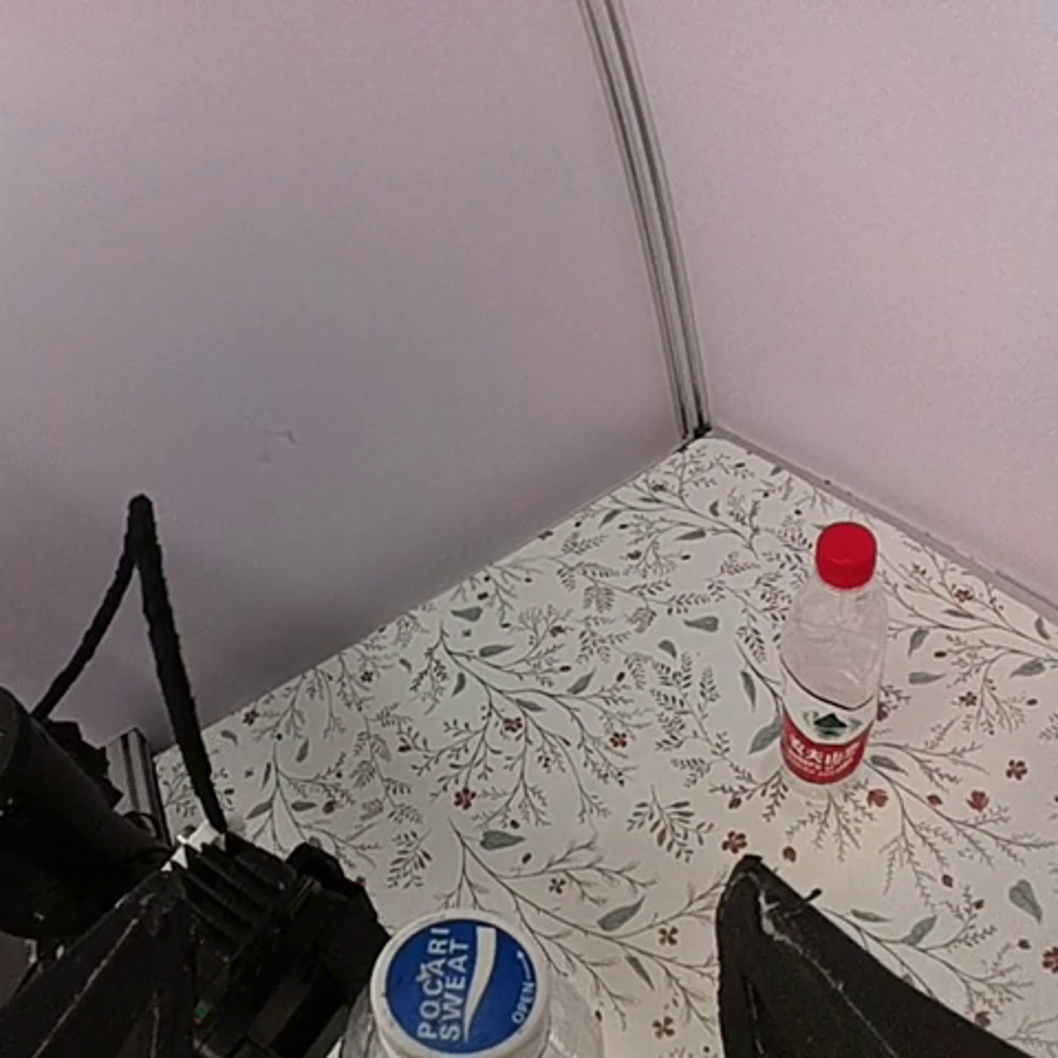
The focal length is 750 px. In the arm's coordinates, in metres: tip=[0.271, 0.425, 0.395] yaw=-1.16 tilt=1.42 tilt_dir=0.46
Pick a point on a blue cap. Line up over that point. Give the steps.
Blue cap: pixel (459, 988)
Going straight down, the gripper lands at: (496, 964)
Gap right in the picture ≈ -0.006 m
Gap up in the picture ≈ -0.004 m
Picture right, in the arm's axes = (cos(yaw), sin(yaw)) = (cos(-1.16), sin(-1.16)) = (0.399, -0.917)
Picture up, in the arm's axes = (-sin(yaw), cos(yaw)) = (0.917, 0.399)
Move = gap right × picture right + gap up × picture up = -0.006 × (0.399, -0.917) + (-0.004) × (0.917, 0.399) = (-0.006, 0.004) m
New position = tip + move = (0.271, 0.425) + (-0.006, 0.004) = (0.265, 0.429) m
Length of the move = √((-0.006)² + 0.004²) = 0.007 m
Lined up already (within 0.02 m)? 0.007 < 0.02, so yes
